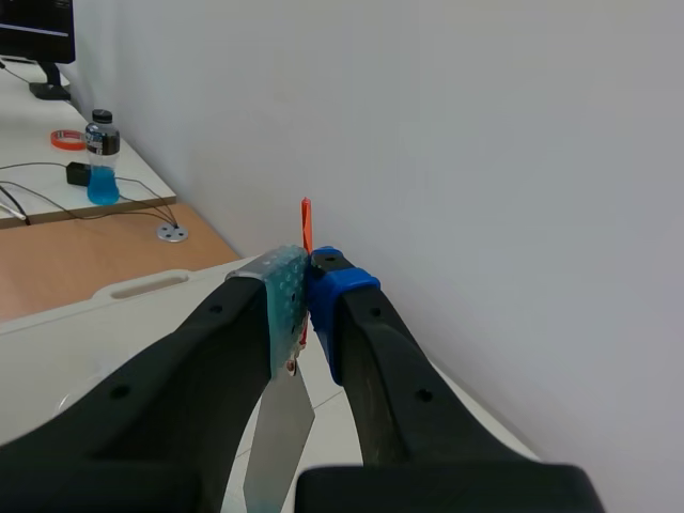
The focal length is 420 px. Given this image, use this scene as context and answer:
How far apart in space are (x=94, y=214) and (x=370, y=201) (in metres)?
0.70

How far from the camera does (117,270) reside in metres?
0.87

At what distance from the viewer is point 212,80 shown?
0.93 metres

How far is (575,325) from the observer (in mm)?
552

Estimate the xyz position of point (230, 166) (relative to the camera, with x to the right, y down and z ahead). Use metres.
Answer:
(-0.273, -0.204, 0.968)

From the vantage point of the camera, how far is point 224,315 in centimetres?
8.7

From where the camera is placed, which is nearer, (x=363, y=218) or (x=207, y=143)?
(x=363, y=218)

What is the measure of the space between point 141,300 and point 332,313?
52.4 centimetres

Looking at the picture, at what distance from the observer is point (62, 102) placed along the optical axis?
1.36 metres

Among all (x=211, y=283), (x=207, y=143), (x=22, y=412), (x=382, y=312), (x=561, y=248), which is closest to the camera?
(x=382, y=312)

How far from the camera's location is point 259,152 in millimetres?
886

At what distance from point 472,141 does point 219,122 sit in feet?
2.02

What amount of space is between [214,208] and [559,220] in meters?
0.81

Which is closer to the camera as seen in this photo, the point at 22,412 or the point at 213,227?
the point at 22,412

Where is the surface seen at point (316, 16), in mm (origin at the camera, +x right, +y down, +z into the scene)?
(-53, -401, 699)

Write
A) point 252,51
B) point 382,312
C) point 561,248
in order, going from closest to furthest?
point 382,312, point 561,248, point 252,51

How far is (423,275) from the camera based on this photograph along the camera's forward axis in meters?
0.69

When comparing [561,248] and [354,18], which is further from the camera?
[354,18]

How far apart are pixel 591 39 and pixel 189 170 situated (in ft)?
3.05

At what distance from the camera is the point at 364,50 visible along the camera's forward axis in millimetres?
654

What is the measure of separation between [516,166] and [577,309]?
0.671ft

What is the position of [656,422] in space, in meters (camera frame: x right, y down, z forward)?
(0.384, 0.210, 0.514)

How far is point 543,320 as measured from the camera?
578mm
